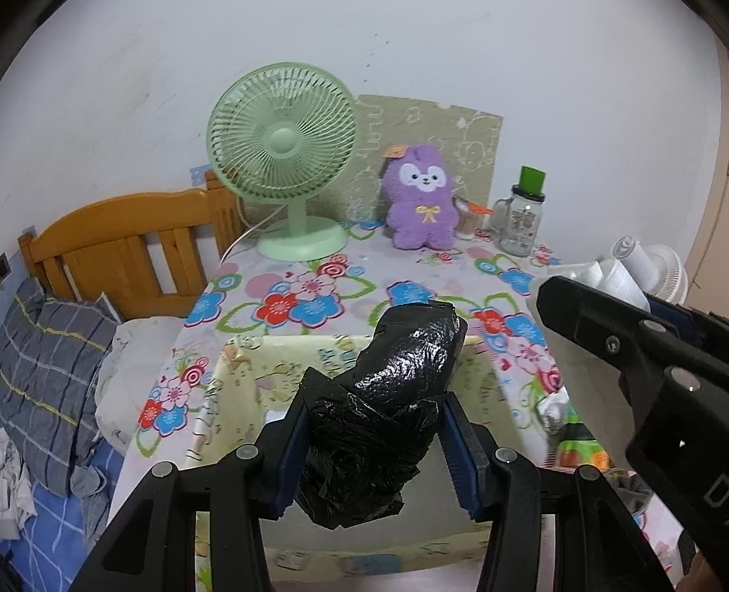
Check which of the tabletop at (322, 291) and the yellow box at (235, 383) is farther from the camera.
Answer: the tabletop
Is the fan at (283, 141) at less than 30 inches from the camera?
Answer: yes
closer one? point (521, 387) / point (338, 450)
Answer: point (338, 450)
